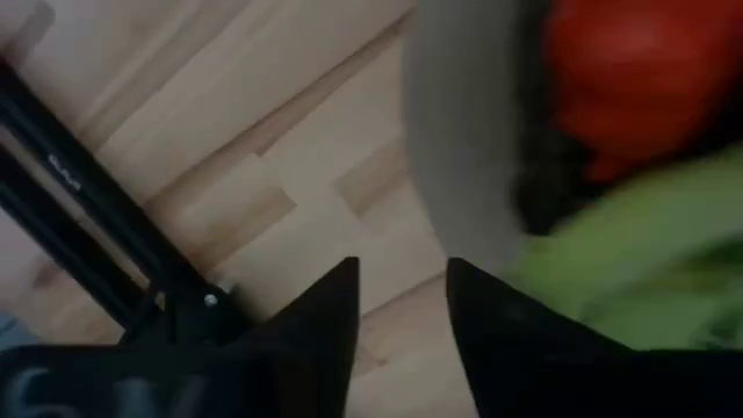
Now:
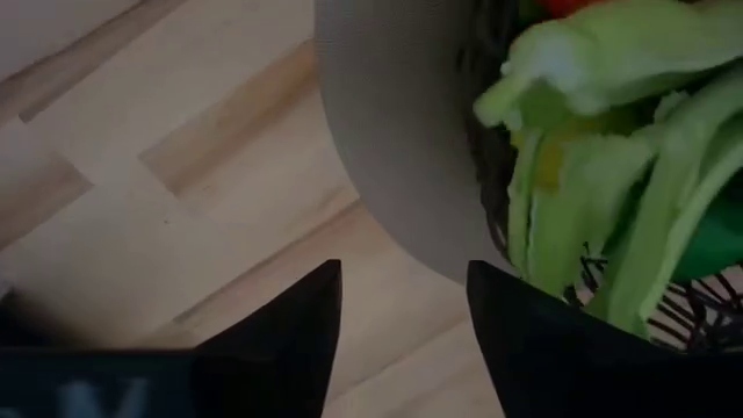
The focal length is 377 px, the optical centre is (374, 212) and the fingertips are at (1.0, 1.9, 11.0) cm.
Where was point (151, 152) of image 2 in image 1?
[341, 180]
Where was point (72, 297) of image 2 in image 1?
[274, 294]
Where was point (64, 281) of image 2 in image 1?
[270, 280]
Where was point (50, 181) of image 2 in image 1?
[268, 201]
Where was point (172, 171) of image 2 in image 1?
[357, 197]
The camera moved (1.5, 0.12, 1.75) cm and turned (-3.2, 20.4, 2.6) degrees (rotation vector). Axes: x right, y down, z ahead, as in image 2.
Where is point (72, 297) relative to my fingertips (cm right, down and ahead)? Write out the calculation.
In image 1: (274, 294)
Lens distortion: too large to triangulate
Depth by eye ≈ 22.5 cm
Right of the camera ≈ -18.3 cm
Down from the camera ≈ 5.2 cm
From the fingertips = (right, down, depth) - fingertips = (-18.3, 5.2, 22.5) - (1.0, 1.9, 11.0) = (-19.3, 3.3, 11.5) cm
Would the fingertips close on that exact spot? no
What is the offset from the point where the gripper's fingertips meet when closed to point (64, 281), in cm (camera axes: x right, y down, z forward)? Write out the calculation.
In image 1: (270, 280)
Lens distortion: too large to triangulate
Depth by eye ≈ 22.0 cm
Right of the camera ≈ -18.3 cm
Down from the camera ≈ 4.1 cm
From the fingertips = (right, down, depth) - fingertips = (-18.3, 4.1, 22.0) - (1.0, 1.9, 11.0) = (-19.3, 2.2, 11.0) cm
Would the fingertips close on that exact spot? no
